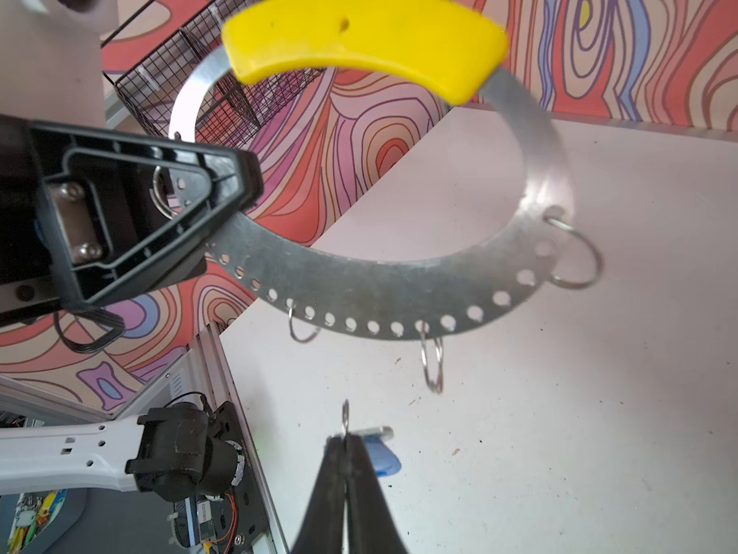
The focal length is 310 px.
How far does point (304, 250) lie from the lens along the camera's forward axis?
10.5 cm

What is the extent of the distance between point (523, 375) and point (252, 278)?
34.6 cm

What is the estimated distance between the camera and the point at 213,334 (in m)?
0.626

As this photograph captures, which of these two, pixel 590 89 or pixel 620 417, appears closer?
pixel 620 417

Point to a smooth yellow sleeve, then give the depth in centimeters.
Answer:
(361, 43), 8.2 centimeters

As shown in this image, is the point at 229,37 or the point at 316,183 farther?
the point at 316,183

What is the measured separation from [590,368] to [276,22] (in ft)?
1.298

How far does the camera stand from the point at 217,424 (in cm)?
47.4

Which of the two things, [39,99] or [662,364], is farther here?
[662,364]

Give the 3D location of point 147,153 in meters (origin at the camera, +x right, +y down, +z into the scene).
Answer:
(-0.081, -0.042, 0.105)

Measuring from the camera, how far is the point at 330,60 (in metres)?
0.085

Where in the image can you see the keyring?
(425, 358)

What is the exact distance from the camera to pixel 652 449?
294mm

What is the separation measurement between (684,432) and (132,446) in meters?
0.529

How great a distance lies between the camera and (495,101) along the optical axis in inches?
3.10

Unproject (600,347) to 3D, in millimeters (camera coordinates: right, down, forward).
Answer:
(243, 70, 352)

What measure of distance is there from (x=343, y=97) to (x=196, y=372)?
0.591m

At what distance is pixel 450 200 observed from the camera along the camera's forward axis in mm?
567

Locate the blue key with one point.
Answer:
(383, 458)

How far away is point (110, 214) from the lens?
0.370 ft
